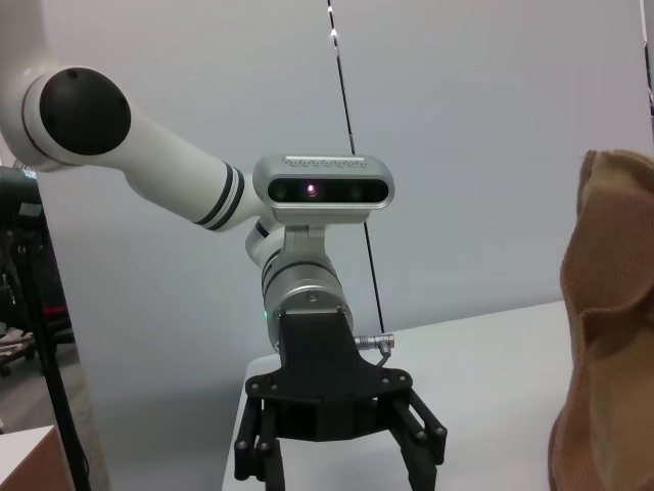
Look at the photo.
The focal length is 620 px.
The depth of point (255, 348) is 0.87 meters.
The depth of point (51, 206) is 0.82 meters.
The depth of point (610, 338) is 0.31 meters.
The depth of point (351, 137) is 0.83 meters.
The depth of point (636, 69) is 0.84 meters.
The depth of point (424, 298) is 0.88 meters.
